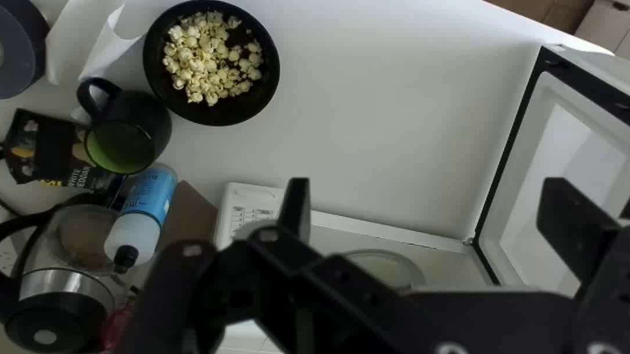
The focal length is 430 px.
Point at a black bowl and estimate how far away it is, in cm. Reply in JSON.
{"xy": [237, 108], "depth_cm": 64.8}
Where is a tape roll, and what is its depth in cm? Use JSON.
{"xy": [6, 24], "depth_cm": 52.0}
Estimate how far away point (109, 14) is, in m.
0.575
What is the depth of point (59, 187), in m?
0.693
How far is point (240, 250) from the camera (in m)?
0.116
